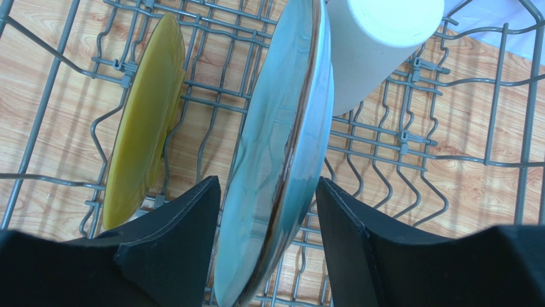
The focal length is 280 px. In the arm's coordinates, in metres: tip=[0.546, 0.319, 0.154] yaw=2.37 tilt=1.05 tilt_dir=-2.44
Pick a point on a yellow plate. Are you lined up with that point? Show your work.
Yellow plate: pixel (148, 117)
Spot straight below the gripper: (248, 190)
Offset right in the picture ≈ -0.063 m
Offset up in the picture ≈ 0.035 m
Picture right, in the arm's axes = (cos(yaw), sin(yaw)) = (cos(2.37), sin(2.37)) = (-0.717, 0.697)
Picture up, in the arm's axes = (-sin(yaw), cos(yaw)) = (-0.697, -0.717)
Move = offset right · picture right + offset up · picture up = -0.063 · (-0.717, 0.697) + 0.035 · (-0.697, -0.717) = (0.021, -0.069) m
New position = tip + move = (0.546, 0.319) + (0.021, -0.069) = (0.567, 0.250) m
Distance to move = √(0.021² + (-0.069)²) = 0.072 m
Lined up (within 0.02 m)? 0.072 ≥ 0.02, so no
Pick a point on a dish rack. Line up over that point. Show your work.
Dish rack: pixel (362, 137)
Spot straight below the gripper: (248, 190)
Offset right in the picture ≈ 0.123 m
Offset up in the picture ≈ 0.057 m
Picture right, in the arm's axes = (cos(yaw), sin(yaw)) = (cos(2.37), sin(2.37)) = (-0.717, 0.697)
Picture up, in the arm's axes = (-sin(yaw), cos(yaw)) = (-0.697, -0.717)
Move = offset right · picture right + offset up · picture up = 0.123 · (-0.717, 0.697) + 0.057 · (-0.697, -0.717) = (-0.128, 0.045) m
New position = tip + move = (0.546, 0.319) + (-0.128, 0.045) = (0.418, 0.364) m
Distance to move = √((-0.128)² + 0.045²) = 0.136 m
Lined up already (within 0.02 m)? 0.136 ≥ 0.02, so no
